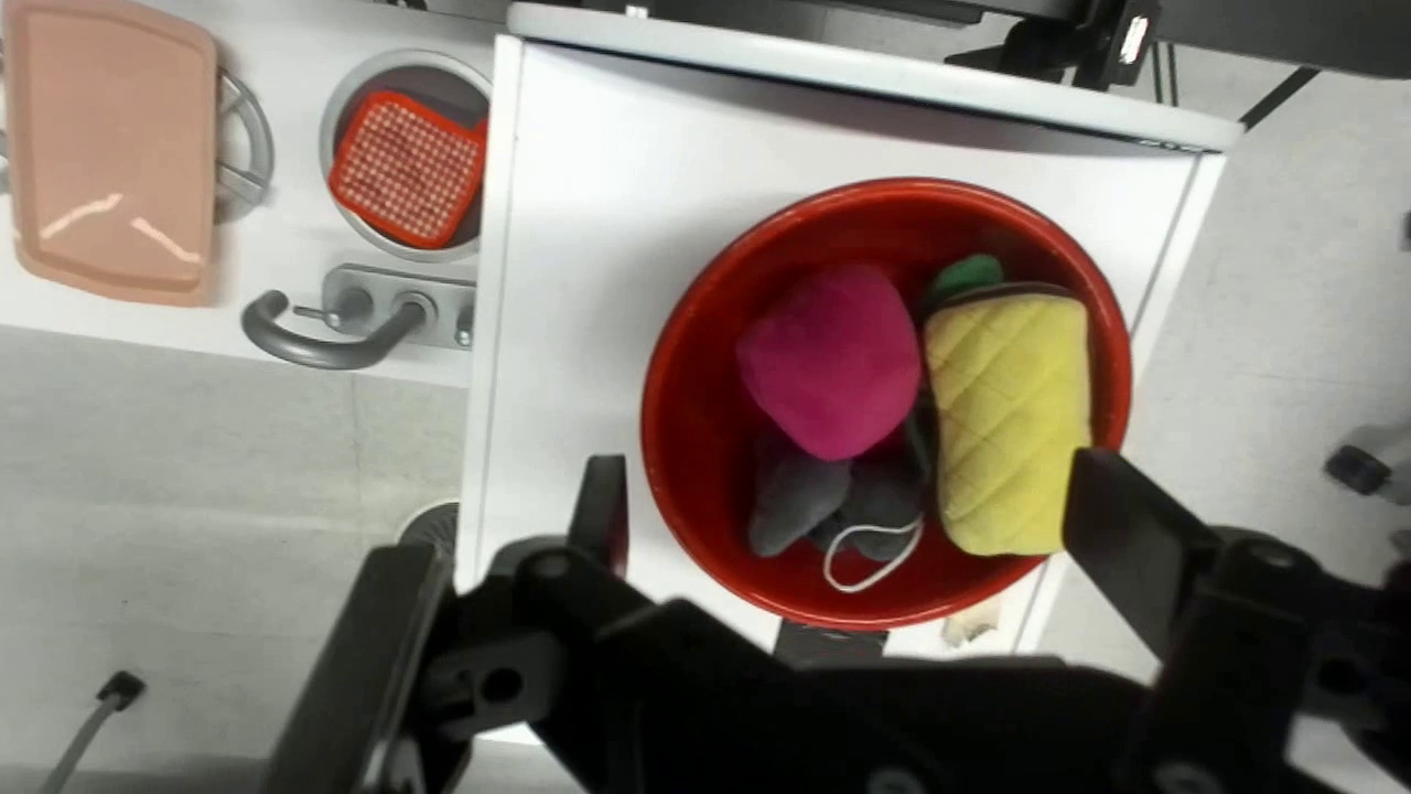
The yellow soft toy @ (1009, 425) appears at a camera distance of 23.9 cm.
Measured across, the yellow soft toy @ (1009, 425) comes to 4.5 cm.
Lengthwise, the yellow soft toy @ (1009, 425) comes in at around 7.9 cm.
